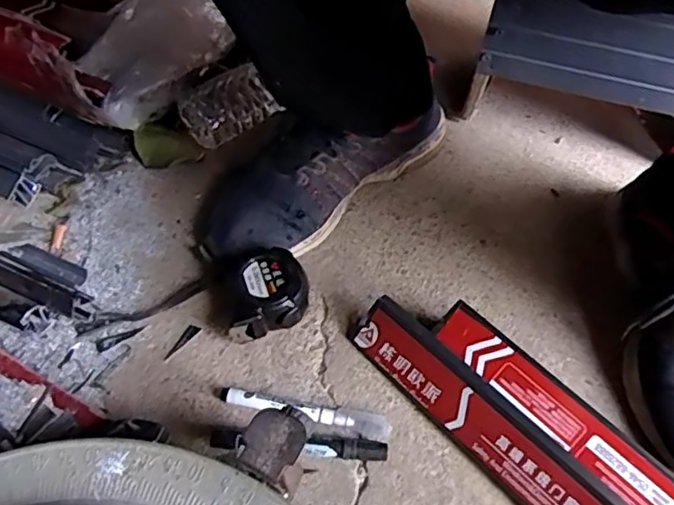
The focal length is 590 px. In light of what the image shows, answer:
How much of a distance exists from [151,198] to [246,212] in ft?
0.40

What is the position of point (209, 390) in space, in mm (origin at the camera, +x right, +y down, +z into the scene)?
(-101, 109, 469)

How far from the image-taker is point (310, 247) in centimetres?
54.9

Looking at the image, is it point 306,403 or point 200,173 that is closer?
point 306,403

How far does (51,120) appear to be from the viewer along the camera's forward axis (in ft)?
2.00

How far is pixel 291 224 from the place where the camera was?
52.6 cm

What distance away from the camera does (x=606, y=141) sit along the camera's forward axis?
65.5cm

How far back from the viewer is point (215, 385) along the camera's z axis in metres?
0.47

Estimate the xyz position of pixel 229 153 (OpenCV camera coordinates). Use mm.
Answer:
(-113, -105, 628)

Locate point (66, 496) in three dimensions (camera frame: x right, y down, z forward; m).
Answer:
(-0.151, 0.137, 0.333)

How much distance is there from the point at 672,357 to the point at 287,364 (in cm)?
29.3

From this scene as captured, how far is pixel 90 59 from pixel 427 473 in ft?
1.62

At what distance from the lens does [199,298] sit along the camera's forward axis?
1.677ft

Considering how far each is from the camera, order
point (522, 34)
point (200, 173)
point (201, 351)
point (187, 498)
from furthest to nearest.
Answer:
point (200, 173) → point (522, 34) → point (201, 351) → point (187, 498)

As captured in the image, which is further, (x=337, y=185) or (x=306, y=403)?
(x=337, y=185)

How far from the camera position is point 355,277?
1.770ft

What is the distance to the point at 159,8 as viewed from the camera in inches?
23.11

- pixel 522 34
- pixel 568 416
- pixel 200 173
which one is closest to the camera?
pixel 568 416

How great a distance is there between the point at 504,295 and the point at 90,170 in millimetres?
419

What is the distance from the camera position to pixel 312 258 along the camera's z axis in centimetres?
54.7

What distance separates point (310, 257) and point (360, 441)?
180 mm

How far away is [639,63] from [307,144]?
12.23 inches

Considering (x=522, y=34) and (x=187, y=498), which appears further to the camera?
(x=522, y=34)
